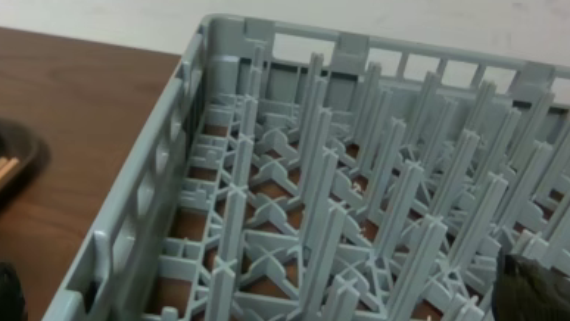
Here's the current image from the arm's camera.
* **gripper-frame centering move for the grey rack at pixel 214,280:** 0.6 in left / 3.3 in down
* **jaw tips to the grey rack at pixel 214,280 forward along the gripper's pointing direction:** 3.8 in
